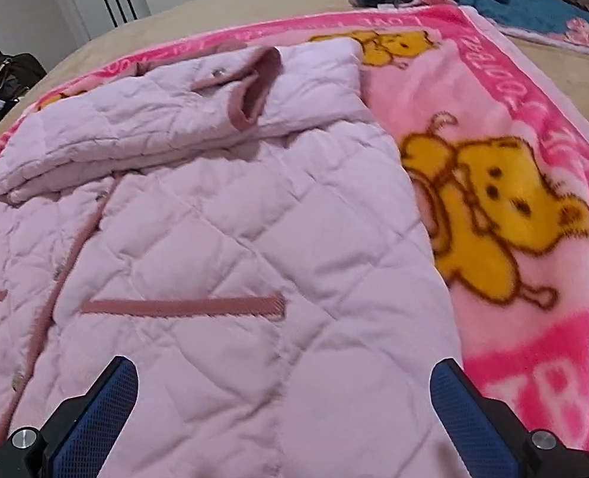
Input: Estimate depth: the blanket at (583, 323).
a) 12.6 in
b) 6.0 in
c) 2.9 in
Output: b
Input: Estimate depth: the jacket at (192, 287).
a) 8.4 in
b) 3.9 in
Output: a
Input: Estimate depth: the spot at (230, 235).
a) 9.4 in
b) 39.9 in
c) 19.4 in
Output: a
Input: Estimate depth: the spot at (309, 164).
a) 3.9 in
b) 10.8 in
c) 6.5 in
d) 2.4 in
Output: b
